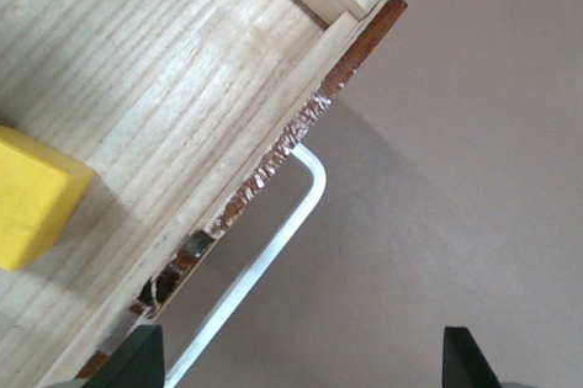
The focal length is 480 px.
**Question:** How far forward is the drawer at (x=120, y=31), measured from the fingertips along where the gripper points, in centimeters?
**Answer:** 9.9

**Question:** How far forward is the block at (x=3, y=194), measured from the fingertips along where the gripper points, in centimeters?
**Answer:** 4.1

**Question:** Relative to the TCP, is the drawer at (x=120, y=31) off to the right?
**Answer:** No.

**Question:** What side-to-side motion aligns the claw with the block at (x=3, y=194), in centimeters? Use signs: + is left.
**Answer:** 13.0

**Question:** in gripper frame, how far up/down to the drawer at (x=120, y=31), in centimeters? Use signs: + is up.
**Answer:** 12.9

